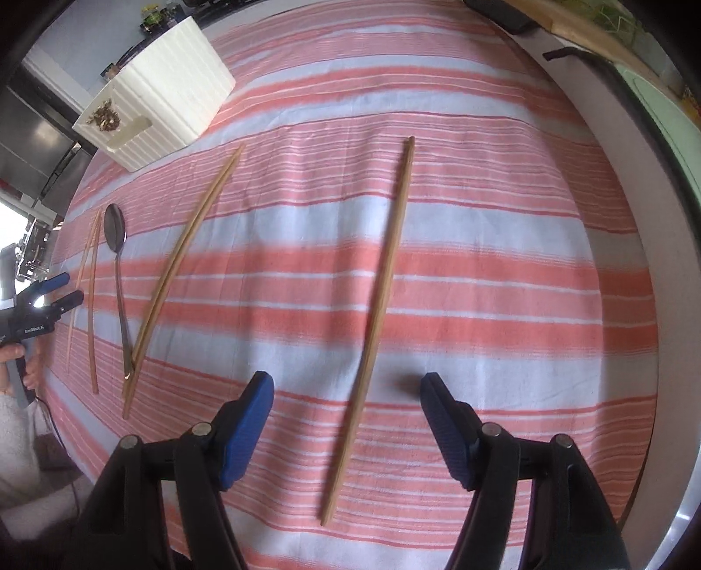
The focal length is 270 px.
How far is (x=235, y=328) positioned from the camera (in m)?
0.147

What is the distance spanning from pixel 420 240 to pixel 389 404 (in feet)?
0.270

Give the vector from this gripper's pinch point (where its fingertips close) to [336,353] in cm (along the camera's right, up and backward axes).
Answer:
(-0.6, 1.2, 0.1)

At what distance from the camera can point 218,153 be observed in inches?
7.55

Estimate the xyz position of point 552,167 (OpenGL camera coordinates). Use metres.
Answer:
(0.136, 0.089, -0.121)

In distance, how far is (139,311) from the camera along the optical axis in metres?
0.173

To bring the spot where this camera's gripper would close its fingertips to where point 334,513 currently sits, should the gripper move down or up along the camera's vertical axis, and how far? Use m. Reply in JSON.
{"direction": "down", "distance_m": 0.073}

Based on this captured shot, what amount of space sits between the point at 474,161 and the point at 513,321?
3.86 inches

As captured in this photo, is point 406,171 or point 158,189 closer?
point 406,171

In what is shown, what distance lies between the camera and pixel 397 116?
0.507 feet

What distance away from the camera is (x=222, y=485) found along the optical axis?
0.058 m

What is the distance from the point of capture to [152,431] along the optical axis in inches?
5.71

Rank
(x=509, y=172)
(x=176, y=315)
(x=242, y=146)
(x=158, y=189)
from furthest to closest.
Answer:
(x=158, y=189) → (x=242, y=146) → (x=176, y=315) → (x=509, y=172)

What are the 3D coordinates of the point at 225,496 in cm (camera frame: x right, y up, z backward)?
(-7.4, -11.9, -12.2)

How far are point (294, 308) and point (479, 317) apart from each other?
93 millimetres

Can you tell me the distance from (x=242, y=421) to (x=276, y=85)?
0.285 meters

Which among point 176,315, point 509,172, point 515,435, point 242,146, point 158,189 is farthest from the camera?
point 158,189

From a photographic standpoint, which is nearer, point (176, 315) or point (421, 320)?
point (421, 320)

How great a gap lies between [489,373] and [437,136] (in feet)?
0.482

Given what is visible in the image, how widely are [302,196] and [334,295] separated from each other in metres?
0.068

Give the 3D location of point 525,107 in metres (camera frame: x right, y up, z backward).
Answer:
(0.144, 0.157, -0.135)

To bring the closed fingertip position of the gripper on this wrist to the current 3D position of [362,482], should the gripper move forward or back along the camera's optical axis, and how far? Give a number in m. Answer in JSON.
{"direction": "back", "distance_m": 0.018}

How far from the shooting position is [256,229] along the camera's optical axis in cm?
15.8

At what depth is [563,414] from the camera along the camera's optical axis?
3.65 inches

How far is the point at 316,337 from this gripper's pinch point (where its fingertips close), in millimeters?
25

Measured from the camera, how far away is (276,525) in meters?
0.110

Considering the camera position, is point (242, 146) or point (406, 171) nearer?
point (406, 171)
